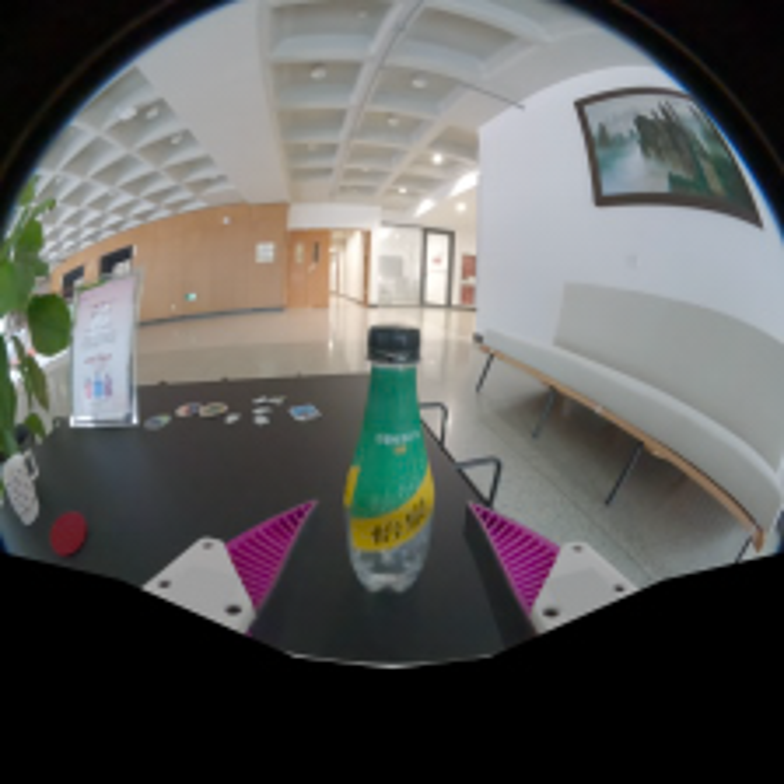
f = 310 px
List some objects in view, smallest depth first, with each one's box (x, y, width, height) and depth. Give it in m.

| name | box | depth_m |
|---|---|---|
| green plastic bottle | [343, 326, 91, 266] | 0.178 |
| small sticker | [144, 413, 28, 17] | 0.473 |
| wooden door | [287, 231, 42, 77] | 6.904 |

